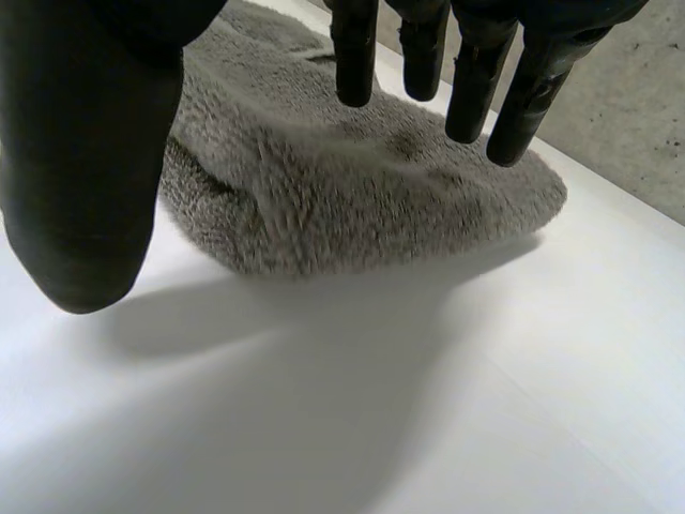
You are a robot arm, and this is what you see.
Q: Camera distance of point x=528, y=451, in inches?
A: 9.5
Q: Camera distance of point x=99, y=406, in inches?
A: 7.5
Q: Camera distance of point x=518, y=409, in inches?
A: 10.2
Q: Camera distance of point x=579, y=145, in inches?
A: 23.7
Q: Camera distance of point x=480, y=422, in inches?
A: 9.6
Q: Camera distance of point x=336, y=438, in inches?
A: 8.4
